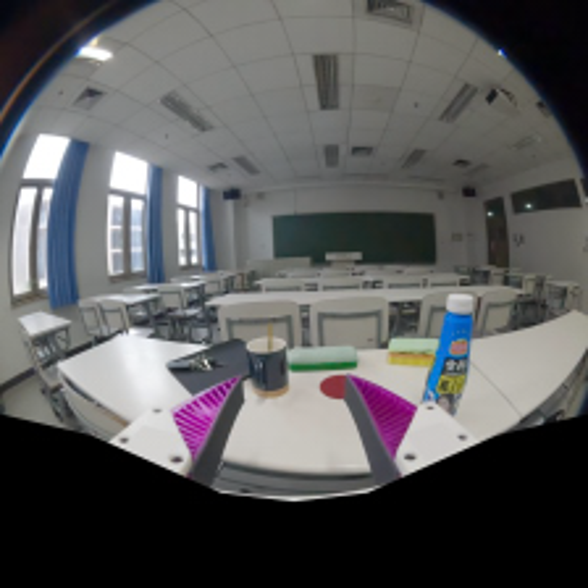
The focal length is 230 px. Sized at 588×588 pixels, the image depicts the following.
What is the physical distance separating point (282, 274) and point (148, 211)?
2860 mm

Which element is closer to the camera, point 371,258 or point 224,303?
point 224,303

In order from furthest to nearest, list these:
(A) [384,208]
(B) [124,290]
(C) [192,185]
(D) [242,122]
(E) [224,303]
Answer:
(A) [384,208], (C) [192,185], (B) [124,290], (D) [242,122], (E) [224,303]

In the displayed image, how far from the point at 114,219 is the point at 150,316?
2.507 m

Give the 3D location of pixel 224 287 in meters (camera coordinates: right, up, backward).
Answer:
(-1.136, 0.091, -3.634)

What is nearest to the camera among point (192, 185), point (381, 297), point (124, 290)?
point (381, 297)

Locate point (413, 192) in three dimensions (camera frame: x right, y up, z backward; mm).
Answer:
(3339, 2802, -5368)

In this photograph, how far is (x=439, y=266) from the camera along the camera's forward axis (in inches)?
219.61

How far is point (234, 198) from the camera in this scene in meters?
5.807

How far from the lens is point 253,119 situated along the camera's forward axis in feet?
7.916

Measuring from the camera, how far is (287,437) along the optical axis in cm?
30.4

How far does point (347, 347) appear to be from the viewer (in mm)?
554

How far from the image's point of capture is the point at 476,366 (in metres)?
0.402

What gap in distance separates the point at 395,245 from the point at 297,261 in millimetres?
2813

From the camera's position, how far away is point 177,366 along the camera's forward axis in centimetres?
51.8

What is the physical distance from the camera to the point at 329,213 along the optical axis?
576.7 centimetres

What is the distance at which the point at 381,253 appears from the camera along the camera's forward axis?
5678 mm

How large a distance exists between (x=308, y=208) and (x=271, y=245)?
4.712ft

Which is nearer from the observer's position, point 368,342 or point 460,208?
point 368,342

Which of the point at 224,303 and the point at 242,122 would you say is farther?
the point at 242,122

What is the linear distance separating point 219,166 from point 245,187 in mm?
1836

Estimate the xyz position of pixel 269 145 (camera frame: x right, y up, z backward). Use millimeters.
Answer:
(-432, 2533, -3353)

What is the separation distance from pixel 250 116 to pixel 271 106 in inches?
14.43
